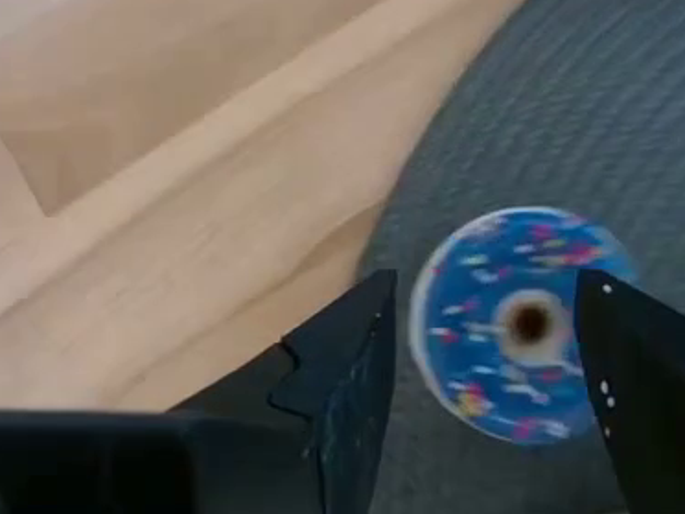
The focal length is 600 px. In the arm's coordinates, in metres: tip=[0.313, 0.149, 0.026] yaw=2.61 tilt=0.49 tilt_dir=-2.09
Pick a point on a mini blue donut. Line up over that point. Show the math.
Mini blue donut: at (522, 327)
Spot straight below the gripper: (466, 296)
Offset right in the picture: about 0.012 m
Offset up in the picture: about -0.006 m
Picture right, in the arm's axes = (cos(yaw), sin(yaw)) = (cos(2.61), sin(2.61)) = (-0.862, 0.507)
Picture up, in the arm's axes = (-sin(yaw), cos(yaw)) = (-0.507, -0.862)
Move = offset right * picture right + offset up * picture up = 0.012 * (-0.862, 0.507) + (-0.006) * (-0.507, -0.862) = (-0.007, 0.011) m
Target = tip + move = (0.313, 0.149) + (-0.007, 0.011) = (0.306, 0.160) m
Distance to move = sqrt((-0.007)^2 + 0.011^2) = 0.013 m
Lined up before the move (within 0.02 m)? 0.013 < 0.02, so yes
